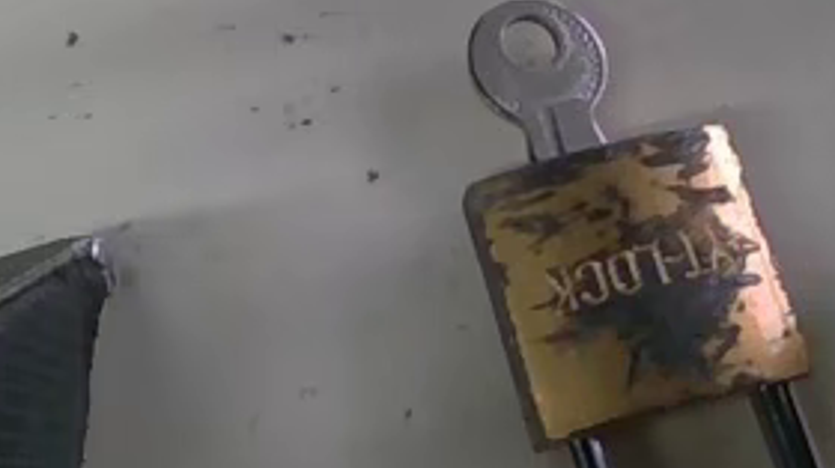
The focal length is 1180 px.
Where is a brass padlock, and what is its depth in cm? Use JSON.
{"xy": [627, 266], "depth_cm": 10.0}
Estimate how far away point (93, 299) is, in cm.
9.0
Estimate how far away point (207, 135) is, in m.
0.113
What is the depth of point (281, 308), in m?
0.108
